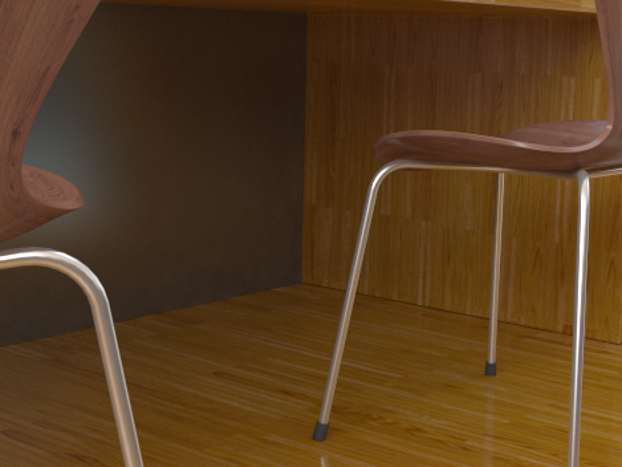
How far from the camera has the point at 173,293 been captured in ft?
7.20

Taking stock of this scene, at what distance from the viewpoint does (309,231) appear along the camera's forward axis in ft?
8.01

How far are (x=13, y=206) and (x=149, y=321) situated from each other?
1400 millimetres

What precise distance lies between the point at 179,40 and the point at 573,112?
0.71 m

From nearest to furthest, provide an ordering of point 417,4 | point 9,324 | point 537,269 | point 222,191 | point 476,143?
point 476,143 → point 417,4 → point 9,324 → point 537,269 → point 222,191

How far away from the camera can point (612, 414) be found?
1.62m

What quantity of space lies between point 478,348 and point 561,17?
1.92 ft

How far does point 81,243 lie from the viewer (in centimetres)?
202

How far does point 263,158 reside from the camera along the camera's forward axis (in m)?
2.34

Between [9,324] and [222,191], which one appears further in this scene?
[222,191]

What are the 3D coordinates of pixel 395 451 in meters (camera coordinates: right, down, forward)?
(0.11, 0.27, 1.46)

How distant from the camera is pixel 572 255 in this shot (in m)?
2.05

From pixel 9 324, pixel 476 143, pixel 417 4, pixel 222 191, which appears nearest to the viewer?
pixel 476 143

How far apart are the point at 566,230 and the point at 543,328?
7.4 inches

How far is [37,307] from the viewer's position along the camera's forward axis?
6.45ft

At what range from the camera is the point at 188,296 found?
2227 mm

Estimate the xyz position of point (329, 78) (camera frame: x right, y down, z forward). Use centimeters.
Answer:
(4, -31, 236)

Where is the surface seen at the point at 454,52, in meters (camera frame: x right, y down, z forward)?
(0.27, -0.33, 2.16)

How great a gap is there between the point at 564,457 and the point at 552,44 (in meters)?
0.84

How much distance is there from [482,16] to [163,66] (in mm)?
580

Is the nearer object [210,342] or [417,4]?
[417,4]

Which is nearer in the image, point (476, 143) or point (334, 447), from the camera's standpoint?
point (476, 143)

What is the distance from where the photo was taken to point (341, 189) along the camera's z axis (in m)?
2.37
